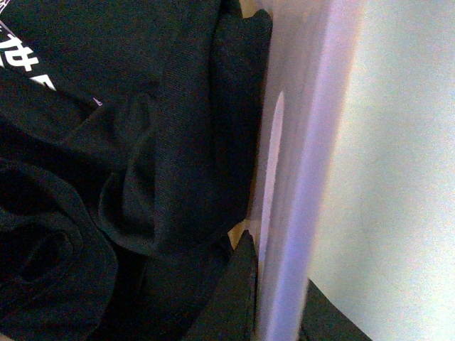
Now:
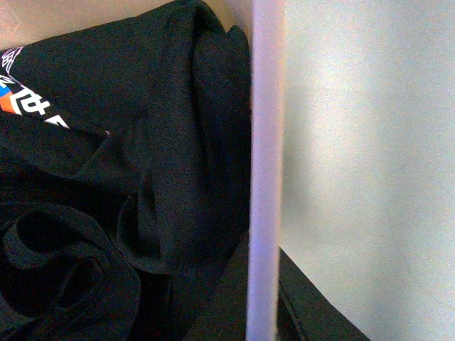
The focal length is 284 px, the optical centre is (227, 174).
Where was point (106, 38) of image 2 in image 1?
out of view
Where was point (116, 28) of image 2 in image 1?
out of view
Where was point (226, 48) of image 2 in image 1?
moved
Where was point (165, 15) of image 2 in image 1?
out of view
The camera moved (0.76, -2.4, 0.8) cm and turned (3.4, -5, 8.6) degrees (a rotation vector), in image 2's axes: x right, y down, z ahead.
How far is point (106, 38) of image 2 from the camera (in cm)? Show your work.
Match in image 1: out of view, so can't triangulate
Depth ≈ 16.2 cm
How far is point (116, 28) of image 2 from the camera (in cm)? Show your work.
Match in image 1: out of view, so can't triangulate
Depth ≈ 16.1 cm
